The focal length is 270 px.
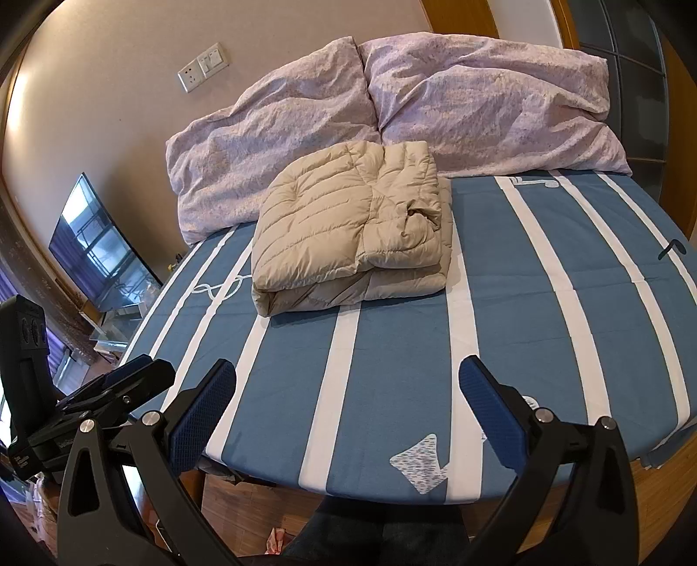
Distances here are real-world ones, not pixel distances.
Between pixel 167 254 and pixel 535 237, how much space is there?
1.323m

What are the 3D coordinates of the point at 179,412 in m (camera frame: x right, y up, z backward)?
(-0.056, -0.043, -0.069)

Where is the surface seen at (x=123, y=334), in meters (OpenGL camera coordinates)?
(-1.382, -0.319, -1.213)

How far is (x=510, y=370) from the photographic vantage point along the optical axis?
0.673ft

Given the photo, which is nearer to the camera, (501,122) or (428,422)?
(428,422)

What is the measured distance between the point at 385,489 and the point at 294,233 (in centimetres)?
29.5

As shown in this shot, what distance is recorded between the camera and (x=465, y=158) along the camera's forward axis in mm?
450

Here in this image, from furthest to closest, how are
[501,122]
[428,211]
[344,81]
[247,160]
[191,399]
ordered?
1. [247,160]
2. [344,81]
3. [501,122]
4. [428,211]
5. [191,399]

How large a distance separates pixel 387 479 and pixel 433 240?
0.795ft

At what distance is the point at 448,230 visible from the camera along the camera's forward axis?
34.1cm

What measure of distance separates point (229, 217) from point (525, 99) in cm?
72.3

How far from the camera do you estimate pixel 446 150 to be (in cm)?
45.1

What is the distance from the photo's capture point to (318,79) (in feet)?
1.465

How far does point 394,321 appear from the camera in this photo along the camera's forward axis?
293 millimetres

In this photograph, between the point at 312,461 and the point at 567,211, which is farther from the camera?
the point at 567,211

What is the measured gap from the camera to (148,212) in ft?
2.888

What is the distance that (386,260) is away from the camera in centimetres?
28.0
